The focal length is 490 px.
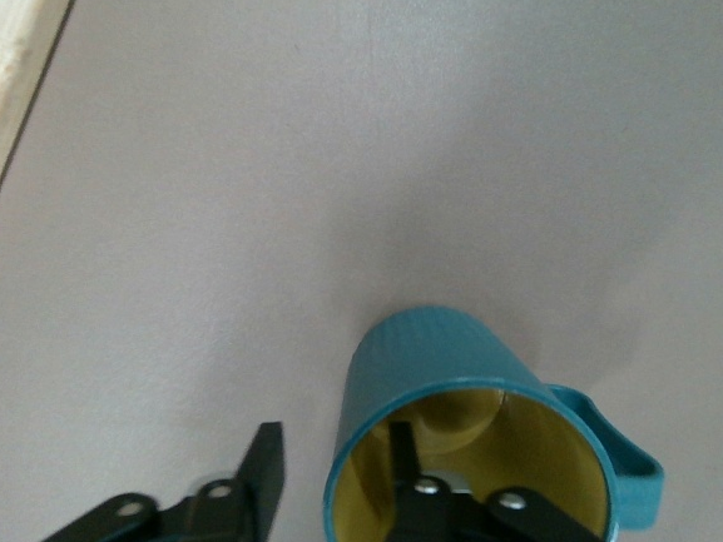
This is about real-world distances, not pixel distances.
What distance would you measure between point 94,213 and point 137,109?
50 mm

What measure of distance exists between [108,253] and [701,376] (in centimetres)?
28.2

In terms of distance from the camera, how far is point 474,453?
0.707ft

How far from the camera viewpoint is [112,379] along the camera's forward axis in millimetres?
230

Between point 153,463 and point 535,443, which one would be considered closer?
point 535,443

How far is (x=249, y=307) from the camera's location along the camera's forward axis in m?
0.22

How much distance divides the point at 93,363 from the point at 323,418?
0.368 ft

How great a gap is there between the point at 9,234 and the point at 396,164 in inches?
6.94

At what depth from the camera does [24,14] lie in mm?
189

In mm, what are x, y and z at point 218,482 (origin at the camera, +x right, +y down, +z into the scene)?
(-35, 52, 119)

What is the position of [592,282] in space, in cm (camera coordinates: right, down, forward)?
(10.6, 0.5, 22.0)

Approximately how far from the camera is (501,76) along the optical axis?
0.673 feet

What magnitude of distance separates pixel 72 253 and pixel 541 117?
217mm

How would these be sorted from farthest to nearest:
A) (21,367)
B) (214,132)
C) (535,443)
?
1. (21,367)
2. (214,132)
3. (535,443)

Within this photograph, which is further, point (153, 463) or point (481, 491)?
point (153, 463)

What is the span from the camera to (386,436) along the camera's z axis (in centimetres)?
20.3

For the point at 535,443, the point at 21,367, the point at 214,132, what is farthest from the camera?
the point at 21,367

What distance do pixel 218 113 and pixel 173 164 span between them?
3.0 centimetres

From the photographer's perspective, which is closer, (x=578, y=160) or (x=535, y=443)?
(x=535, y=443)

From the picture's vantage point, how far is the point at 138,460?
0.782 feet

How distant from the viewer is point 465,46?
203 millimetres

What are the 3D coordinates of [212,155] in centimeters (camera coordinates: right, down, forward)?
(-6.5, -5.0, 21.1)

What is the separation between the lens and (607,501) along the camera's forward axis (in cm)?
14.2
